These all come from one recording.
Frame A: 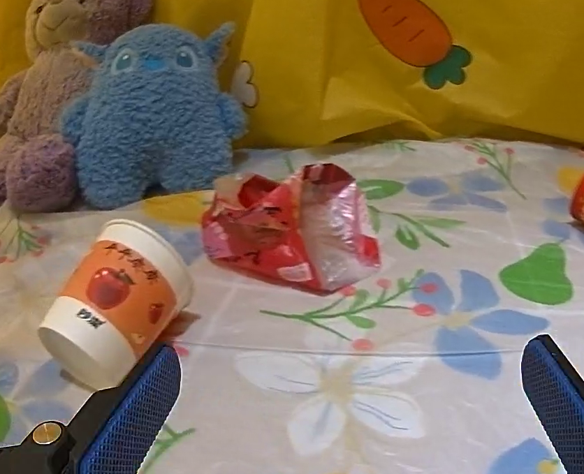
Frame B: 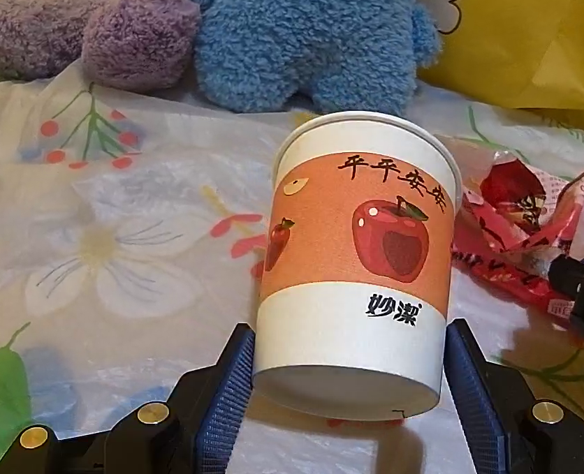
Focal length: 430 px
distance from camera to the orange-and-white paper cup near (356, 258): 4.1 in.
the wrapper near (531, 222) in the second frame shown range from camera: 6.9 in.
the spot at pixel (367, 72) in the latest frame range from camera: 11.0 in.
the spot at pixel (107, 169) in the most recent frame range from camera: 8.3 in.
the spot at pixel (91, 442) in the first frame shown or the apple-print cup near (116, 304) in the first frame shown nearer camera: The spot at pixel (91, 442) in the first frame shown.
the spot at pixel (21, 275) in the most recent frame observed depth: 6.5 in.
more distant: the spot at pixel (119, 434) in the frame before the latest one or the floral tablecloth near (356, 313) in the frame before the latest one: The floral tablecloth near (356, 313) in the frame before the latest one.
